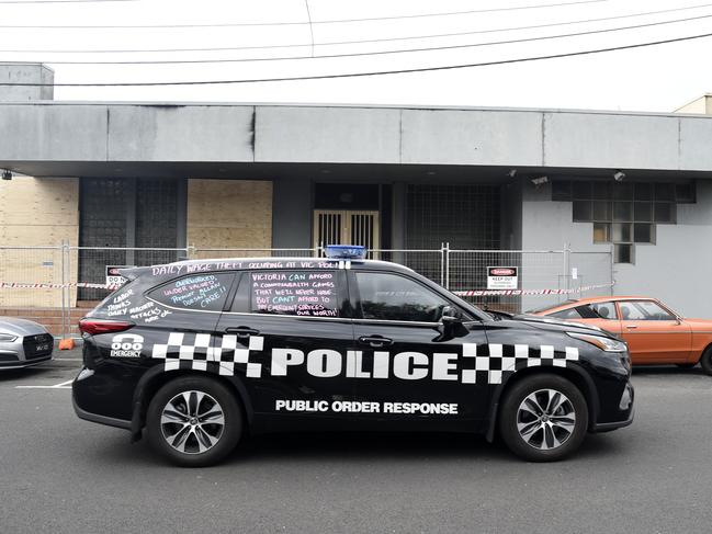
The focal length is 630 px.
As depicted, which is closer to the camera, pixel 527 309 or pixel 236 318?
pixel 236 318

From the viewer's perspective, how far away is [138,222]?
17.1 meters

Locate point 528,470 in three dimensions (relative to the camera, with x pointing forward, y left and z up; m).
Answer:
(5.27, -1.43, -1.69)

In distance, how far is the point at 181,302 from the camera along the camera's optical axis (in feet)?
18.2

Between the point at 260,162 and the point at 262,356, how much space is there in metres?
9.51

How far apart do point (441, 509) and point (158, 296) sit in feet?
9.74

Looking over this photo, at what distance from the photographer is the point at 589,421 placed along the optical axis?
5508 mm

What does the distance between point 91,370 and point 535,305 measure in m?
11.7

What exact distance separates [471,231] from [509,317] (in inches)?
459

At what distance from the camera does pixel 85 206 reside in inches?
672

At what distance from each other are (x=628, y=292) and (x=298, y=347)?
1244 centimetres

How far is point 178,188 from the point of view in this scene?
55.3 feet

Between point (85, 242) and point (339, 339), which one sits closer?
point (339, 339)

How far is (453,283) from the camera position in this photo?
14.7m

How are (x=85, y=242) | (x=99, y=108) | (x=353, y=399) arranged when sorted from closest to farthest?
1. (x=353, y=399)
2. (x=99, y=108)
3. (x=85, y=242)

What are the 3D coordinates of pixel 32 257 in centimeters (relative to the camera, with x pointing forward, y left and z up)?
(1659, 846, 26)

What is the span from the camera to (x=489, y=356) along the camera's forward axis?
5.38 metres

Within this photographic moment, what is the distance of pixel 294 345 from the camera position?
534 centimetres

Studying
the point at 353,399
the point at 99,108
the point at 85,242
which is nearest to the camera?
the point at 353,399

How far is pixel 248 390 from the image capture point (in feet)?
17.5

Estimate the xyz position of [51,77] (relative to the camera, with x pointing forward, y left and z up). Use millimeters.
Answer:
(16609, 7978, 4965)

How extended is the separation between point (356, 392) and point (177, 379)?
151 cm
